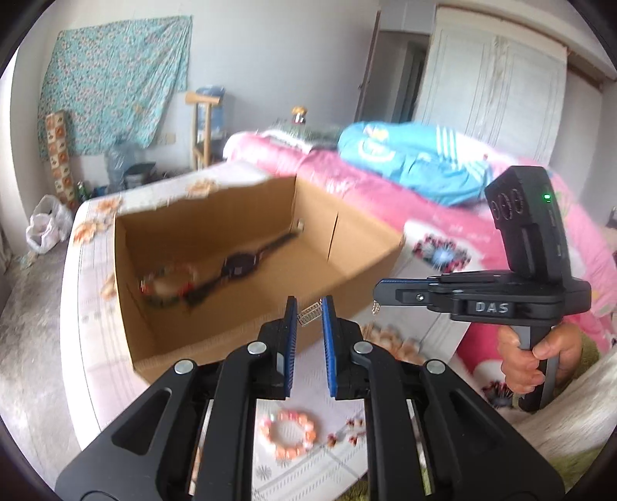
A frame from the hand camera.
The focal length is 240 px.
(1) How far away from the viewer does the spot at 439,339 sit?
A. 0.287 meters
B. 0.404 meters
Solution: A.
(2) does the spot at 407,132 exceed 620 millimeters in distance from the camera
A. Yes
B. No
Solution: A.
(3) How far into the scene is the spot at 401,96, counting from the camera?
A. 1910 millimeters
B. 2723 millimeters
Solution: B.
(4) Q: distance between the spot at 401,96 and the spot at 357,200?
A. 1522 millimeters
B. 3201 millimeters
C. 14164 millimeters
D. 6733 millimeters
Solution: B.
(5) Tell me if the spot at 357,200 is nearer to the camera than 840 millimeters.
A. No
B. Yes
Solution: B.
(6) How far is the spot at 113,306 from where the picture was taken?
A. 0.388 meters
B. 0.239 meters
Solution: B.
